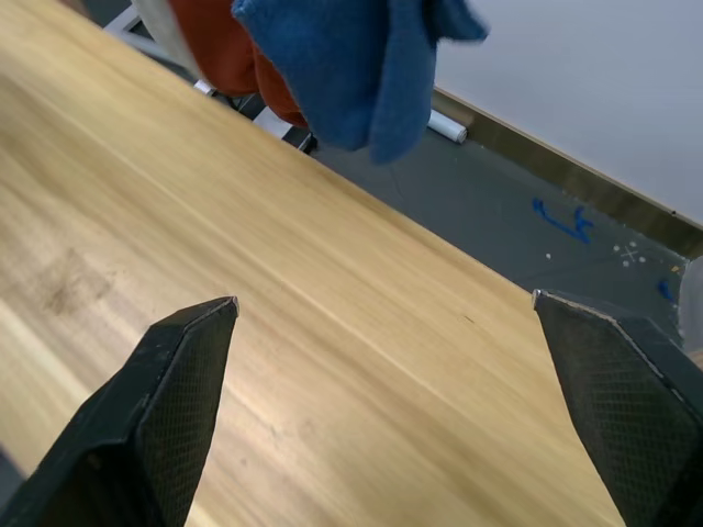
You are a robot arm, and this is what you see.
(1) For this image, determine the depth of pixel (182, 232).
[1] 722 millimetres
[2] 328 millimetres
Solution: [2]
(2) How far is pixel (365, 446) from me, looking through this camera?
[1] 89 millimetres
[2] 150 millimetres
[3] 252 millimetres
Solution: [3]
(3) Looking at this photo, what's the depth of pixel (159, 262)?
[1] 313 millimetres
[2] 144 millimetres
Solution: [1]
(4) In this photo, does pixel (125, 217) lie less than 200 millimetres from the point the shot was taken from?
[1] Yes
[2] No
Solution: [2]
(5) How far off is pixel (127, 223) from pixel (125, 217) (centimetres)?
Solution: 0.6 centimetres
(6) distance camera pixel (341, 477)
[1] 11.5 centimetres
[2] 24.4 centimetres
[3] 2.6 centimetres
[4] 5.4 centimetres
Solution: [2]
